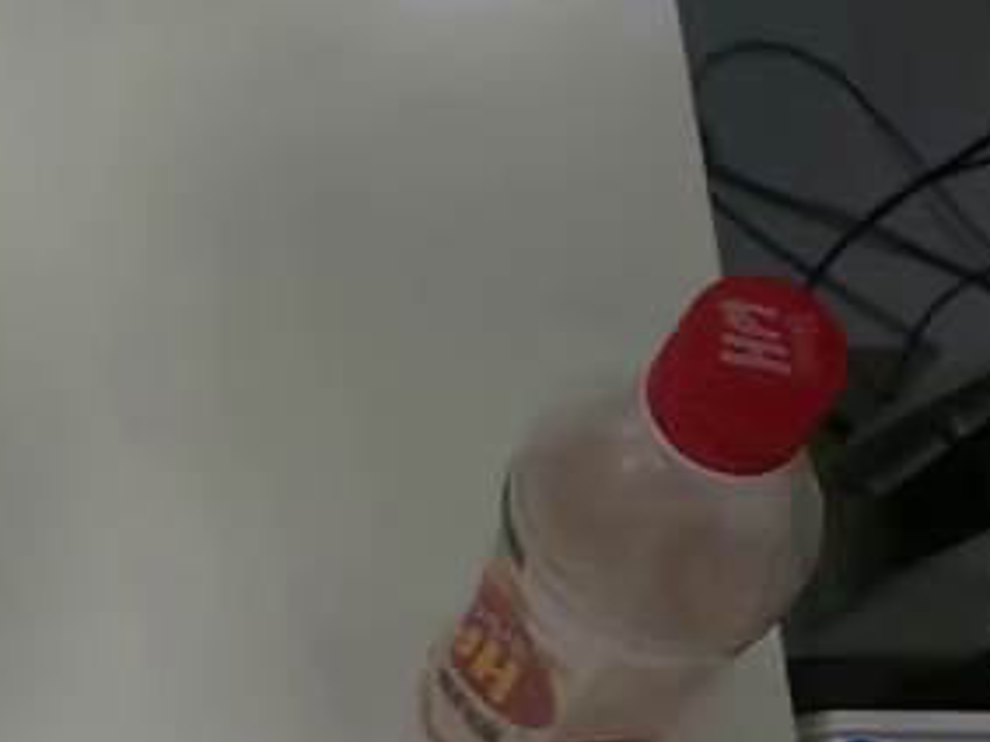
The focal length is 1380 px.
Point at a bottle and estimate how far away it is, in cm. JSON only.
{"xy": [620, 565], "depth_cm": 27.4}
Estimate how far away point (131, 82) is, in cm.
54.6
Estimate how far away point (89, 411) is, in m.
0.468
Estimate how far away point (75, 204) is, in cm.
51.3
